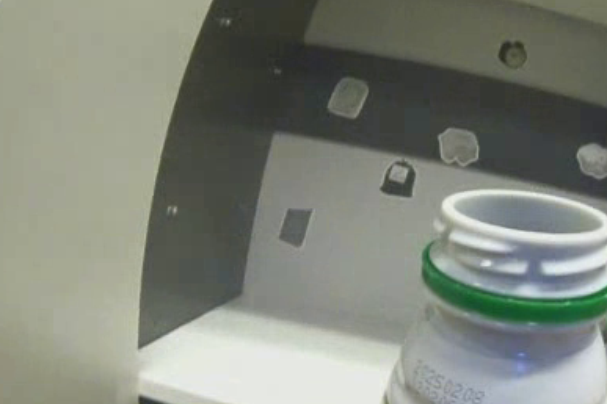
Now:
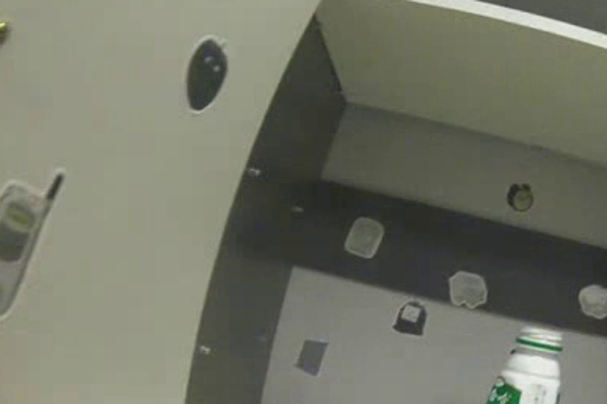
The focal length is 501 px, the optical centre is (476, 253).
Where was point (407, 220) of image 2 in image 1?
[393, 79]
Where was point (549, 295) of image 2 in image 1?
[545, 153]
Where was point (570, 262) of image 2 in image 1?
[567, 120]
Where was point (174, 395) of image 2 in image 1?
[130, 255]
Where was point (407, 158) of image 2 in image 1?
[392, 19]
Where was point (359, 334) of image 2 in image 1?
[345, 198]
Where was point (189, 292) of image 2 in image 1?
[148, 130]
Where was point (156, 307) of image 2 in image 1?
[109, 141]
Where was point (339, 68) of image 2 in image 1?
out of view
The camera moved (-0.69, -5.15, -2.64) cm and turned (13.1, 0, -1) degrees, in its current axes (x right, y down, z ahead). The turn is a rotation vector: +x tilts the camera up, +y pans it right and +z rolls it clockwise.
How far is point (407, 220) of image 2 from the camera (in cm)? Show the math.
In image 1: (393, 79)
Lens distortion: too large to triangulate
Estimated depth ≈ 58.6 cm
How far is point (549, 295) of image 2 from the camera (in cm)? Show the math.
In image 1: (545, 153)
Lens distortion: too large to triangulate
Estimated depth ≈ 59.5 cm
